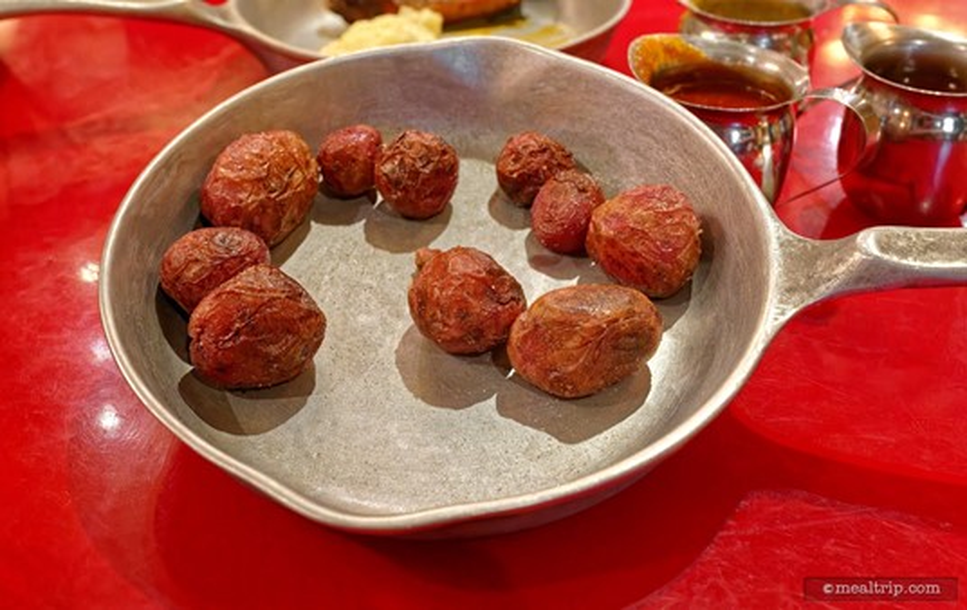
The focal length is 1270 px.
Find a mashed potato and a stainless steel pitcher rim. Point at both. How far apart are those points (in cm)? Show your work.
Mashed potato: at (388, 31), depth: about 58.7 cm
Stainless steel pitcher rim: at (736, 58), depth: about 50.2 cm
Difference across the image: about 14.7 cm
Depth difference = 58.7 - 50.2 = 8.5 cm
Total distance = sqrt(difference across the image^2 + depth difference^2) = sqrt(14.7^2 + 8.5^2) = 17.0 cm
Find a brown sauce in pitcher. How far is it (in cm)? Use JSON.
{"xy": [720, 87], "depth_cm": 50.4}
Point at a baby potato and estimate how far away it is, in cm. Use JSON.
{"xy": [583, 338], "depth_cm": 39.1}
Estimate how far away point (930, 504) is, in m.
0.40
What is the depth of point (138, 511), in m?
0.40
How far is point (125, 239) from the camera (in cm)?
42.0
